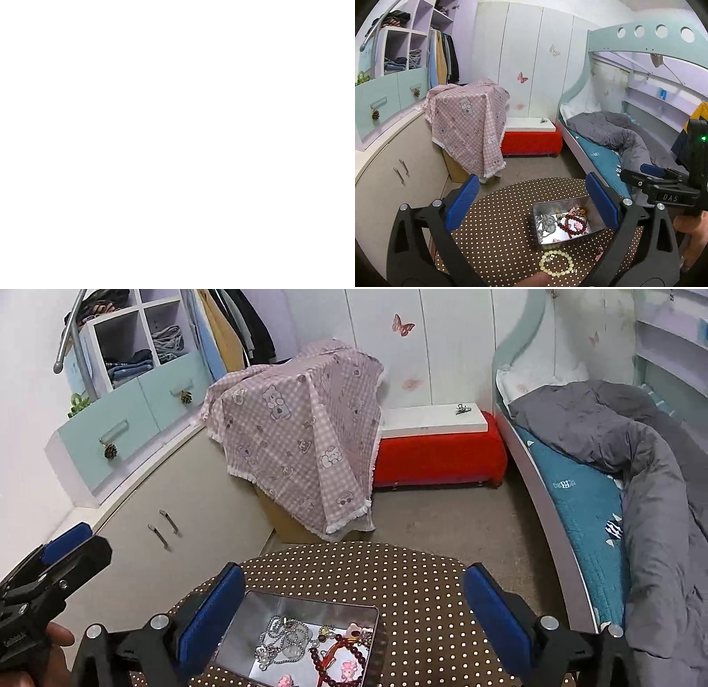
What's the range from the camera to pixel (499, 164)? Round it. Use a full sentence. Seen from the camera, pixel (499, 164) lies at a depth of 95 centimetres.
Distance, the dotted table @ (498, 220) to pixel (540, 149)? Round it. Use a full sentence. The distance of the dotted table @ (498, 220) from pixel (540, 149) is about 129 centimetres.
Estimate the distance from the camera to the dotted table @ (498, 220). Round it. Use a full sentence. The picture puts the dotted table @ (498, 220) at a depth of 26 centimetres.
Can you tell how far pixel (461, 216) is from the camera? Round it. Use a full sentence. Pixel (461, 216) is at a depth of 7 centimetres.
